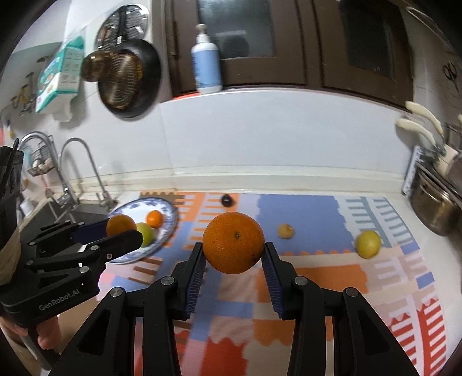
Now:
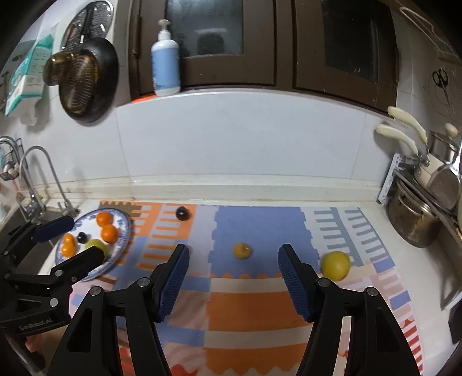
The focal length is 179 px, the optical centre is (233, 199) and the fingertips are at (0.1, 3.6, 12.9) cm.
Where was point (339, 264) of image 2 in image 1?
[372, 242]
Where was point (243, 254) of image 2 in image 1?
[287, 233]
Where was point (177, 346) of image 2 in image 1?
[225, 319]
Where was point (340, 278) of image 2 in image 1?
[373, 255]
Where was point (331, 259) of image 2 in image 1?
[365, 238]
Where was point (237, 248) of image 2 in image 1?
[282, 228]
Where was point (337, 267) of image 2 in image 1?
[370, 244]
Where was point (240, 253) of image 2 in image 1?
[284, 232]
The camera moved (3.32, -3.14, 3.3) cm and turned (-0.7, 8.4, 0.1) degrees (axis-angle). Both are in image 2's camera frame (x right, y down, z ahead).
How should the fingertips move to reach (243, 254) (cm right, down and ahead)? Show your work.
Same point in image 1: (287, 233)
Lens distortion: small
Corrected for the turn = (287, 233) rotated by (0.7, -8.4, -0.1) degrees = (259, 230)
Shift in y = 230 - 254 = -24 px
Pixels from centre = 230 - 199 = 31 px
Depth = (focal length · move down - pixels from centre · move ahead) / shift = (179 · (-3.14) - 31 · 3.3) / (-24) = (-562.06 - 102.3) / (-24) = -664.36 / (-24) = 27.7 cm
Right of the camera ≈ 1.6 cm
Down from the camera ≈ 8.9 cm
From the fingertips = (right, down, depth) - fingertips = (1.6, 8.9, 27.7) - (0.1, 3.6, 12.9) = (1.5, 5.3, 14.8) cm
Would closing now pinch that exact spot? no
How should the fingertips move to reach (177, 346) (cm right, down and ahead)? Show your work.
Same point in image 1: (225, 319)
Lens distortion: too large to triangulate
Depth ≈ 16.0 cm
Right of the camera ≈ -7.2 cm
Down from the camera ≈ 18.8 cm
From the fingertips = (right, down, depth) - fingertips = (-7.2, 18.8, 16.0) - (0.1, 3.6, 12.9) = (-7.3, 15.2, 3.1) cm
Would closing now pinch that exact spot? no
